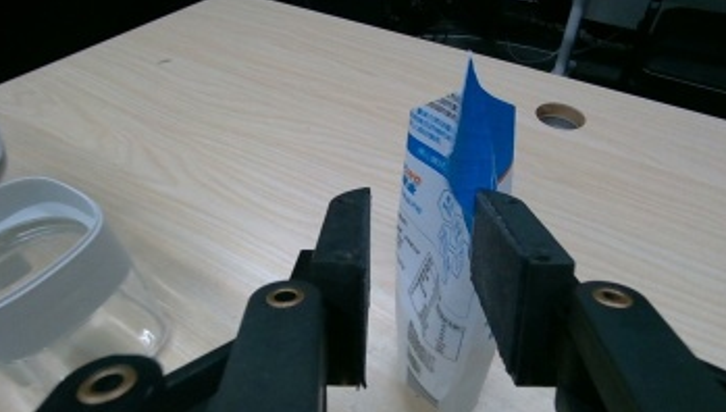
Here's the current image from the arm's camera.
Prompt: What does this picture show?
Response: A black two-fingered gripper is positioned around a blue and white package on a light wooden table, with a clear container with a pale rim at the left.

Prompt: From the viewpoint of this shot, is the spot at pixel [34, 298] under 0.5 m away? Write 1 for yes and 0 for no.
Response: 1

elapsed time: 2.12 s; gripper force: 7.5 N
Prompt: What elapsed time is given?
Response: 2.12 s

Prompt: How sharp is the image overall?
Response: Slightly soft and low-resolution

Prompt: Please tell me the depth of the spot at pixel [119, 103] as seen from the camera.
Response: 0.482 m

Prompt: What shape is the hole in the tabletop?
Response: Round

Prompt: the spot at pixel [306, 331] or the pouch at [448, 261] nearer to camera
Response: the spot at pixel [306, 331]

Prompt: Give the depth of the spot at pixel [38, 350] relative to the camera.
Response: 0.208 m

